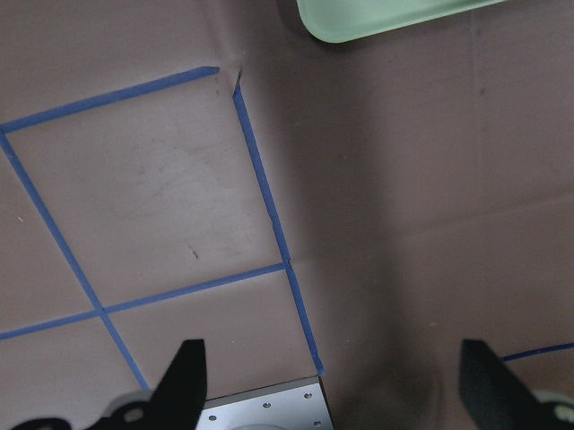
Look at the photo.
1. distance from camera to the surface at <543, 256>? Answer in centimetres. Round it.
54 centimetres.
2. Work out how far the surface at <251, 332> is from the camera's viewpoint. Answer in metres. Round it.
0.56 metres.
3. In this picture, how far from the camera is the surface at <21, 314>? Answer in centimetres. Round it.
52 centimetres.
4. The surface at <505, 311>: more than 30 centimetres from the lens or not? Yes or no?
Yes.
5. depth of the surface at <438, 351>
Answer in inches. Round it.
24 inches.
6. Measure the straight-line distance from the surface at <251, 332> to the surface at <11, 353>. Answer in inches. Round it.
12 inches.
